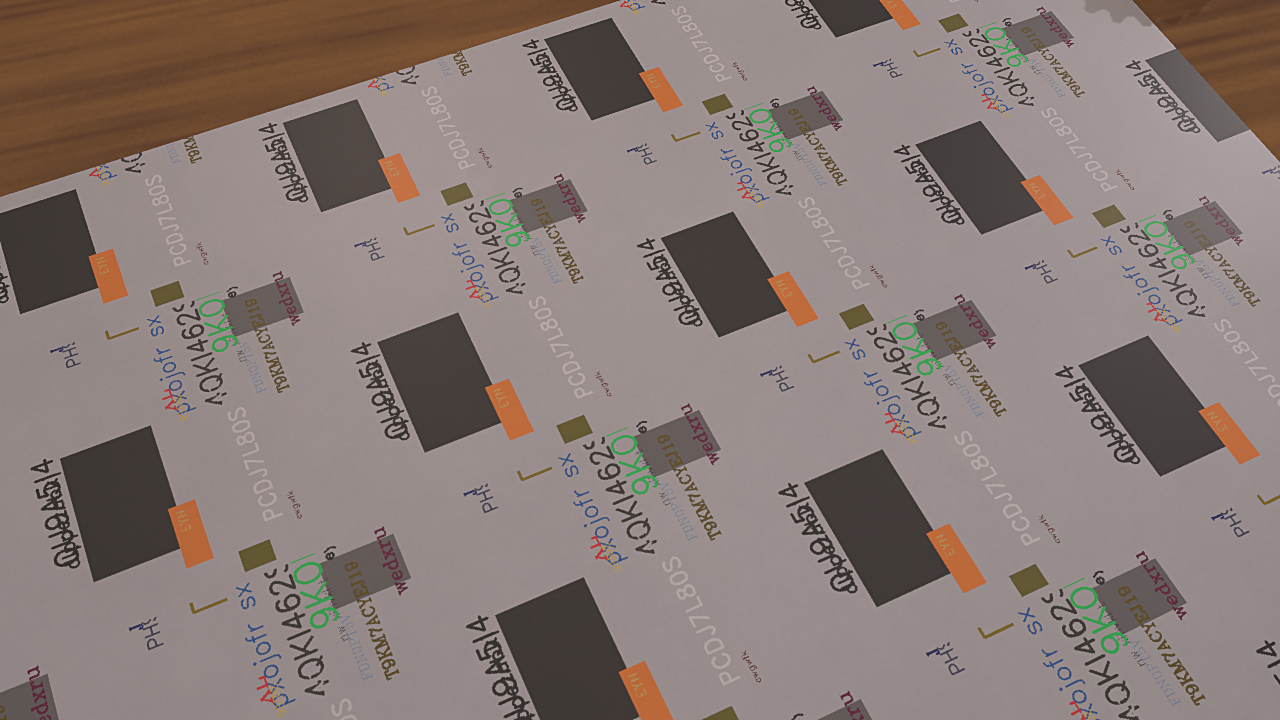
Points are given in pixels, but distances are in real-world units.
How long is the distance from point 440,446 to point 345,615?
30 millimetres

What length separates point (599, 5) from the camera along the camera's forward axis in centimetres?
25.9

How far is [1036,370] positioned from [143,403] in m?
0.145

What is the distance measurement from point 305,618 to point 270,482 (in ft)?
0.077

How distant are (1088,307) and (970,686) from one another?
72mm

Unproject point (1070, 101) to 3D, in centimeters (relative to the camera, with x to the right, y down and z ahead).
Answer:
(8.1, -4.9, 24.9)

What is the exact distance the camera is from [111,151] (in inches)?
9.36

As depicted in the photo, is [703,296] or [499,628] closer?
[499,628]

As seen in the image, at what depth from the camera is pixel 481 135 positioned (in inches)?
9.50

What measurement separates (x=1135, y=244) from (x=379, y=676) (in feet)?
0.482

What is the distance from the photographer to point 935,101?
24.8 cm

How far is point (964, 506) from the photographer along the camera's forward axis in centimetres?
20.5

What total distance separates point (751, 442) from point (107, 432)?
0.333ft

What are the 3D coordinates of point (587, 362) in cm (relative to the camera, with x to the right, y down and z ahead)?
(-0.9, 0.0, 21.7)

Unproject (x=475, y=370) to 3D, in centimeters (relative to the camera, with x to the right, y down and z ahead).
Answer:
(-2.7, 0.2, 21.6)

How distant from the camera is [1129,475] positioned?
20.8 centimetres

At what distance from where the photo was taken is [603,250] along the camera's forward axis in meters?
0.229

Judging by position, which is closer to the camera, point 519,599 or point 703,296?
point 519,599

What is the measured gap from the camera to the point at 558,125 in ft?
0.797

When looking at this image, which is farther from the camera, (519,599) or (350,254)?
(350,254)

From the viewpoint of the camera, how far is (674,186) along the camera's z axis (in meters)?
0.236
